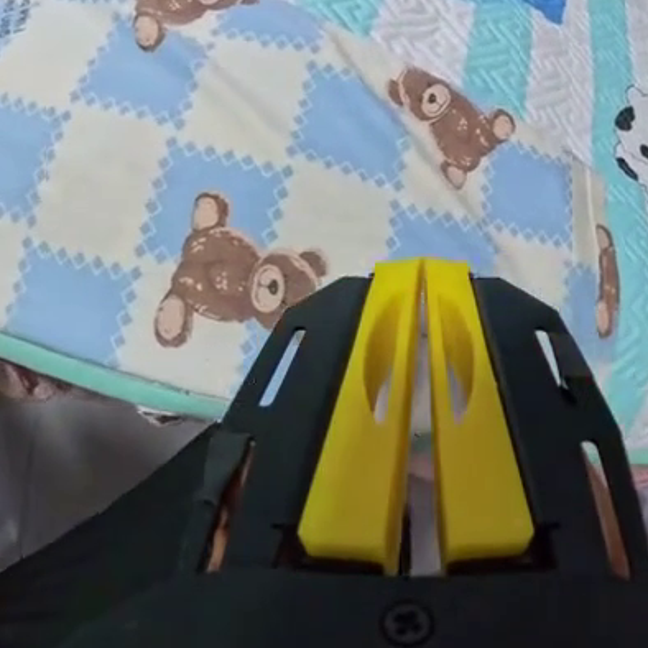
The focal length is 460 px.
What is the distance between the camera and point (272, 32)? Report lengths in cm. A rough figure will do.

31 centimetres

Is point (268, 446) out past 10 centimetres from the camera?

no

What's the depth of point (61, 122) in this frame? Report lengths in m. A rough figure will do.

0.28 metres

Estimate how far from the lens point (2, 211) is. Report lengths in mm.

271 millimetres

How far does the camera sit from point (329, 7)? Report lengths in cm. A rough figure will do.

35 centimetres

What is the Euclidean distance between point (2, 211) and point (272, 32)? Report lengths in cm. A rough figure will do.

23 centimetres

